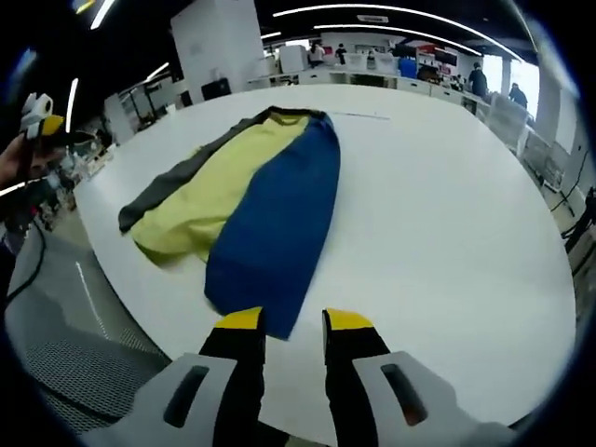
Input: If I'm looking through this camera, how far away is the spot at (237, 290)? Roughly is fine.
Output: Approximately 0.15 meters.
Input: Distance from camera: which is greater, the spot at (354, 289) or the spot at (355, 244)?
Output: The spot at (355, 244) lies farther out.
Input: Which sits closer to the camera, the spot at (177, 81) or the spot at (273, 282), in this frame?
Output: The spot at (273, 282).
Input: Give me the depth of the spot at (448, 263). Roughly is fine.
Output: It's roughly 0.14 meters from the lens.
